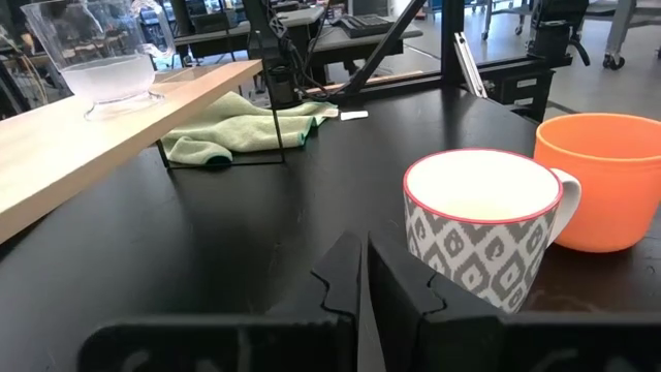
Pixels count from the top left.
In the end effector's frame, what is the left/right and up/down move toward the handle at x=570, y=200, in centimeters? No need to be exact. Shift 14 centimeters to the right and 2 centimeters down.
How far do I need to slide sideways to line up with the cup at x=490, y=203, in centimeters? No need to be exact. Something like 7 centimeters to the right.
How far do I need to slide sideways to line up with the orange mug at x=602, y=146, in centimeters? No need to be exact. Something like 22 centimeters to the right.
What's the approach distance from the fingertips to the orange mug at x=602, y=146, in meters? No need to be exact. 0.18 meters in the pointing direction.
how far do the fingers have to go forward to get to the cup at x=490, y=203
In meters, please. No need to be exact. About 0.06 meters.
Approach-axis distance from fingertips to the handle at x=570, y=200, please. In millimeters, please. 97 millimeters more.
